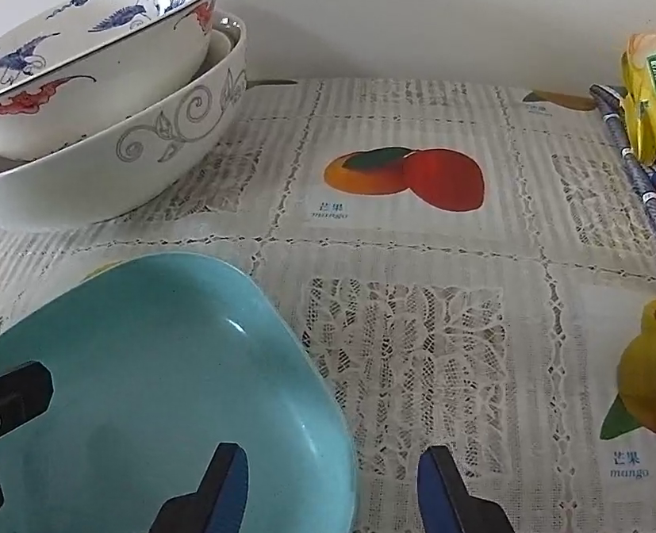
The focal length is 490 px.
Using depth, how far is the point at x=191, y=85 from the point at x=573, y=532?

About 23.0 centimeters

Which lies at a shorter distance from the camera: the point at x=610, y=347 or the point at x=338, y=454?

The point at x=338, y=454

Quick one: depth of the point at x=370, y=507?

About 14.4 centimeters

